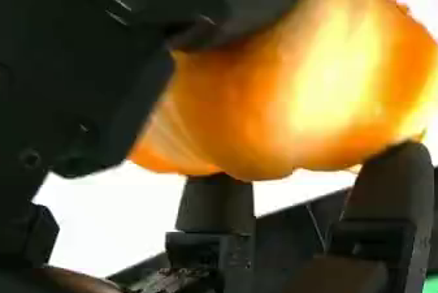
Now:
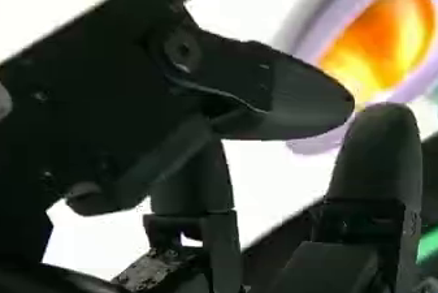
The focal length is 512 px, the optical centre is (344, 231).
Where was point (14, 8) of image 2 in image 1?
out of view
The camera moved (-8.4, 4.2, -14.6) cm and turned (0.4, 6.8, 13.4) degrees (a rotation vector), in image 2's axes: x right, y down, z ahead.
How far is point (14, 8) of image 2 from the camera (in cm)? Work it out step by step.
In image 1: out of view, so can't triangulate
Depth by eye: about 17.7 cm
